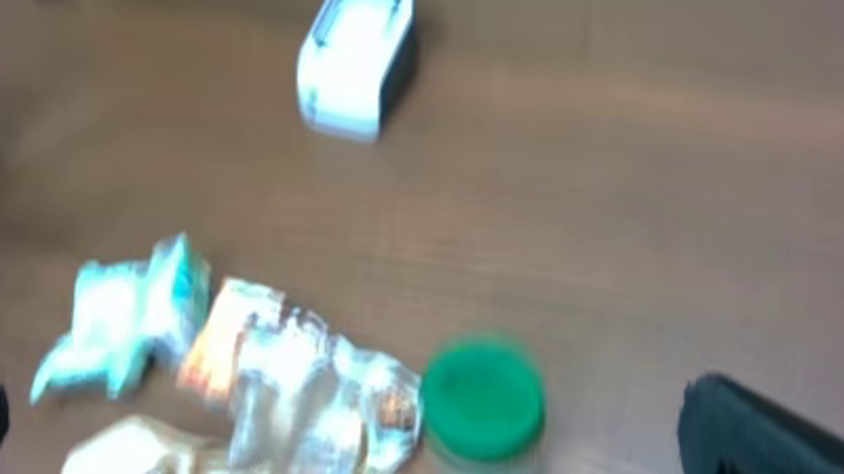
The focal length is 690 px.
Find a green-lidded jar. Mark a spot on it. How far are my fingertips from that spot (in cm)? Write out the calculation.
Where the fingertips would meet: pixel (353, 406), depth ≈ 9.5 cm
Green-lidded jar: pixel (484, 407), depth ≈ 35.1 cm
Ahead = object depth − fingertip depth = 35.1 − 9.5 = 25.6 cm
Right of the fingertips ≈ 6.7 cm
Down from the fingertips ≈ 9.5 cm
Total distance = √(ahead² + right² + down²) = √(25.6² + 6.7² + 9.5²) = 28.1 cm
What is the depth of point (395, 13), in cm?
63.9
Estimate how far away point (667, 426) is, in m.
0.406
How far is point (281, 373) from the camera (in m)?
0.414
